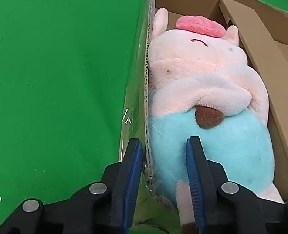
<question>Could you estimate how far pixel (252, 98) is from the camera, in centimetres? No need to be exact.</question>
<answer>roughly 16 cm</answer>
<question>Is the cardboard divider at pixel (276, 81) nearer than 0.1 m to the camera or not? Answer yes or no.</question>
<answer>no</answer>
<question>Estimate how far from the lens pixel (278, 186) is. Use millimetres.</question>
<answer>roughly 138 mm</answer>
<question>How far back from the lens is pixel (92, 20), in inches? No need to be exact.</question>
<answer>roughly 13 in</answer>
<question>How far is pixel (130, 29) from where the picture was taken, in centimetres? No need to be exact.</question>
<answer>roughly 33 cm</answer>
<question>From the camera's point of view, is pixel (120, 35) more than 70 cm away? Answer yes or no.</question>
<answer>no</answer>
